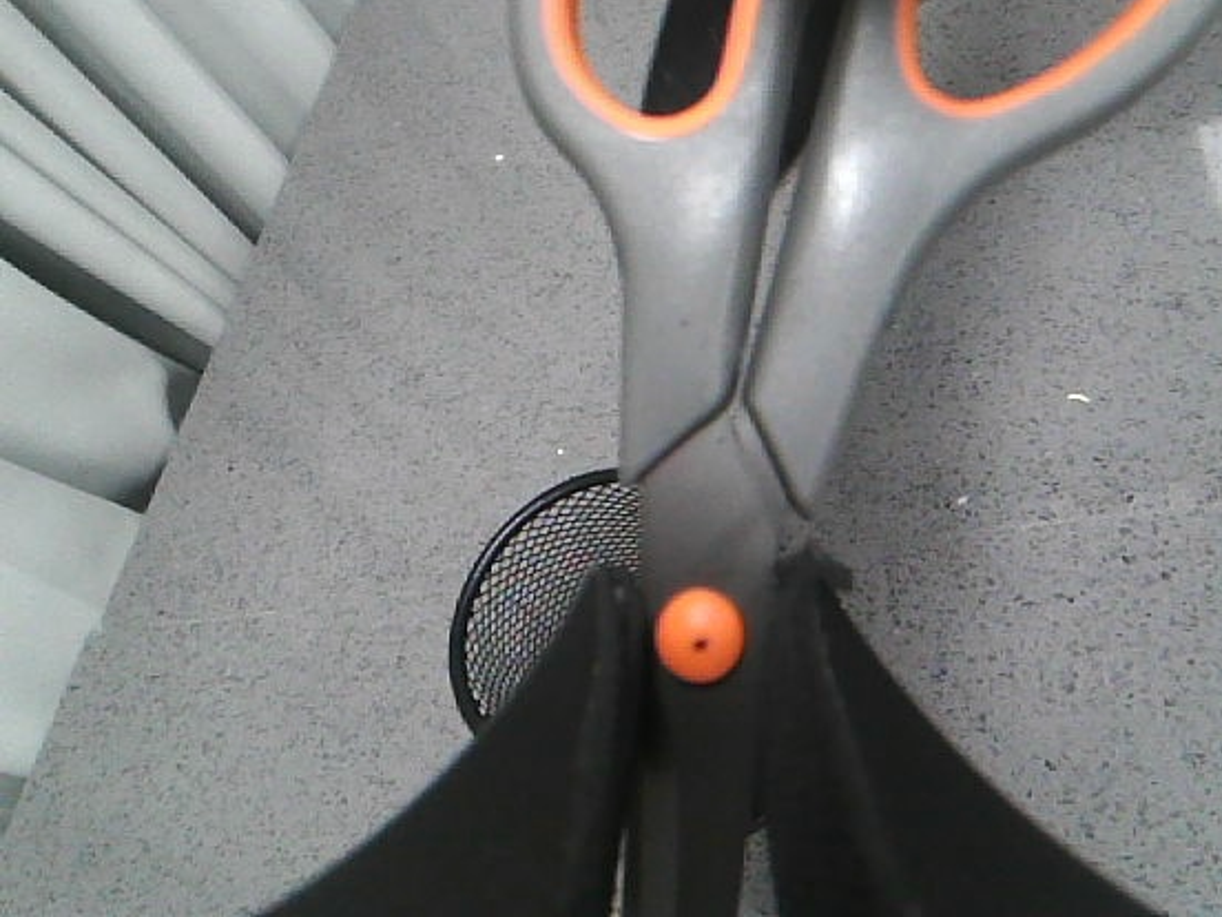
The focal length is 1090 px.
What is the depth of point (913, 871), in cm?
6.5
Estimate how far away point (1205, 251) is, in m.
0.42
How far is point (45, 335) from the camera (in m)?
0.55
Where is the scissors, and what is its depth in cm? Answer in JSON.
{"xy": [716, 689], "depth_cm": 11.3}
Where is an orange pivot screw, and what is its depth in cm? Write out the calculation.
Pixel: (700, 634)
Opposite edges: (700, 588), (700, 683)
Span in pixels = 683 - 588 = 95 px
Physical span ≈ 1.0 cm
Depth = focal length × physical span / span in pixels = 1090 × 1.0 / 95 = 11.5 cm
